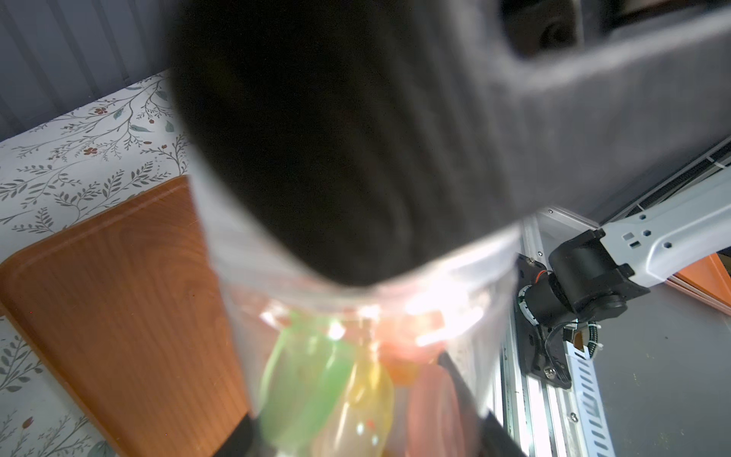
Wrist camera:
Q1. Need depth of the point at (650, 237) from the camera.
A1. 0.266 m.

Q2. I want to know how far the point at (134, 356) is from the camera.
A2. 0.245 m.

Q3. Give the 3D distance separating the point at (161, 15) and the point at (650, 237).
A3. 0.806 m.

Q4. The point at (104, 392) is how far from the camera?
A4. 0.226 m.

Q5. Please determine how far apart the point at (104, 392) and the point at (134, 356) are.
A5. 0.030 m.

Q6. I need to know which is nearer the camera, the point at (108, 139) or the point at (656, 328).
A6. The point at (108, 139).

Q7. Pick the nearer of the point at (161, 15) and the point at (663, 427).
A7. The point at (663, 427).

